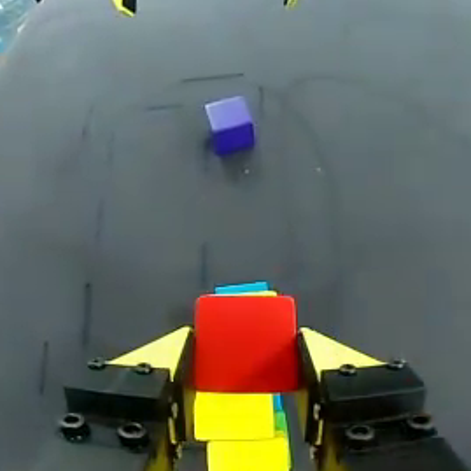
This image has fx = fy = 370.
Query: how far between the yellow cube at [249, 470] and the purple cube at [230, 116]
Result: Approx. 22.7 cm
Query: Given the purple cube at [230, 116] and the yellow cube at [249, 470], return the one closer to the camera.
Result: The yellow cube
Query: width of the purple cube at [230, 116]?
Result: Approx. 3.1 cm
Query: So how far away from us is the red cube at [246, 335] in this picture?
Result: Approx. 10.5 cm
